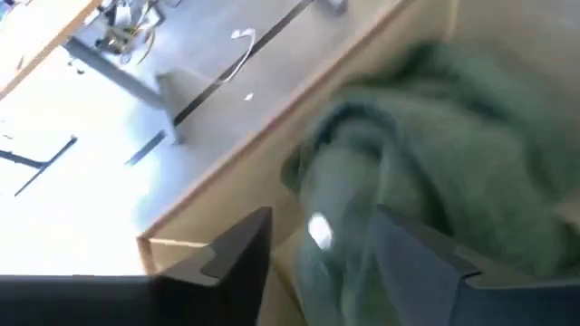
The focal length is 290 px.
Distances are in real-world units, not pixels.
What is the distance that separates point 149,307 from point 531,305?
52 millimetres

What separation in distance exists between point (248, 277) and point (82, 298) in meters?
0.04

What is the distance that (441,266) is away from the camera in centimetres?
6.3

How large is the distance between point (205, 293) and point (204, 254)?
0.02 metres

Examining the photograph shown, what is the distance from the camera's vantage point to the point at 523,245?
0.12 metres

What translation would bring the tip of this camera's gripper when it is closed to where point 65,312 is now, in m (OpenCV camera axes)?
(-0.037, -0.002, -0.075)

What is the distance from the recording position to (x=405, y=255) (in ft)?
0.25

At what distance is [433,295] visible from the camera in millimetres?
65

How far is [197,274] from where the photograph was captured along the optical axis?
0.185 feet

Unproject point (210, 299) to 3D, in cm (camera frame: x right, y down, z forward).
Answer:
(-1.3, 2.2, 4.7)

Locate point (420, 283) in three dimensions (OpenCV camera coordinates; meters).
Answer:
(0.031, 0.028, 0.070)

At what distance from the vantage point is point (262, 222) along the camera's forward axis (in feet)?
0.28

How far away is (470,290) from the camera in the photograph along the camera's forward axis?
5.4 centimetres

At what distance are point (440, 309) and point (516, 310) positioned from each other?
0.02 m

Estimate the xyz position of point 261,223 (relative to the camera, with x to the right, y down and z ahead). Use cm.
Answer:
(-0.9, 1.6, 8.6)

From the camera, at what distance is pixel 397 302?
8.2 cm

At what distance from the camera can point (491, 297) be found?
0.05 meters

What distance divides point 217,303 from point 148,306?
18mm
